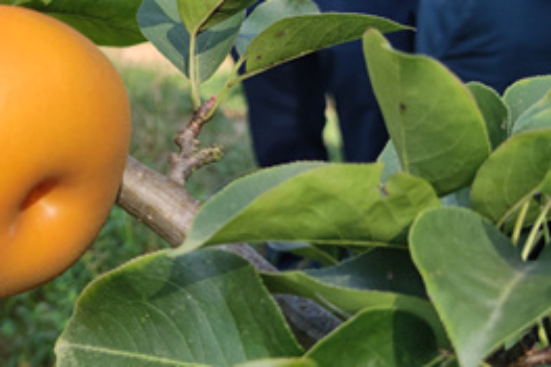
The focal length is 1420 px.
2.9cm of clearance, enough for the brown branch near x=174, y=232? Yes
